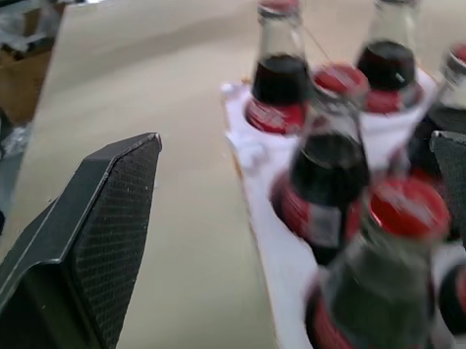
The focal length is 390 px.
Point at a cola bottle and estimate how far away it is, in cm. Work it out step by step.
Position in the image: (277, 105)
Opposite edges: (257, 61), (306, 67)
Apparent size = sqrt((306 - 257)^2 + (67 - 61)^2) = 49 px
Actual size: about 3.5 cm
Depth = focal length * actual size / apparent size = 390 * 3.5 / 49 = 27.9 cm
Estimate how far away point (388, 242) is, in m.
0.132
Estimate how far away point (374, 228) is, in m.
0.135
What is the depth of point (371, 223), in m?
0.135
